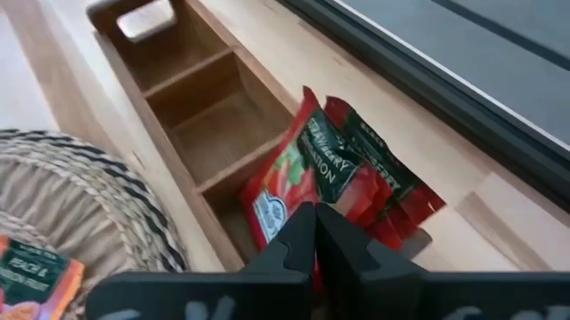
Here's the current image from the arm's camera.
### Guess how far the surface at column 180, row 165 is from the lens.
approximately 15.0 centimeters

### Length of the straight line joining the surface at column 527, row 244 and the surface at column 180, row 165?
approximately 19.8 centimeters

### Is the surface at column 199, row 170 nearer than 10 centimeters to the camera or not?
nope

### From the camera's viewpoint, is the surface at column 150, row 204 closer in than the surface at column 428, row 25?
yep

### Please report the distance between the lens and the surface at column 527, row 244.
approximately 16.3 centimeters

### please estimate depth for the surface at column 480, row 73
approximately 133.5 centimeters

